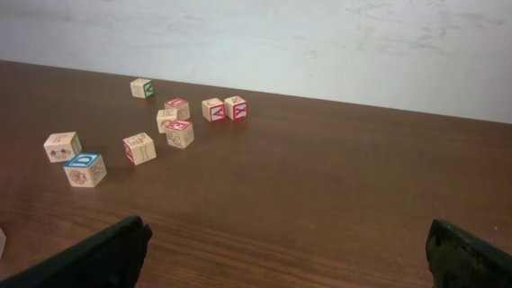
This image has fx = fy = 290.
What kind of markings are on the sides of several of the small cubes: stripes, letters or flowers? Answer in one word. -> Letters
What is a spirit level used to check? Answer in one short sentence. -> A spirit level checks whether a surface is perfectly horizontal or vertical.
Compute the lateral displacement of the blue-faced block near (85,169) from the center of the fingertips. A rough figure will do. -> Left 24 cm.
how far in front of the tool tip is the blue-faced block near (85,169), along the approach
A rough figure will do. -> 22 cm.
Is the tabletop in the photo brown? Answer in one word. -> Yes
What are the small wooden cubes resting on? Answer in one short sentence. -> The cubes are resting on a dark brown wooden surface.
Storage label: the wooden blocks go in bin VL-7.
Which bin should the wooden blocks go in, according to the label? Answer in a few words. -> Bin VL-7
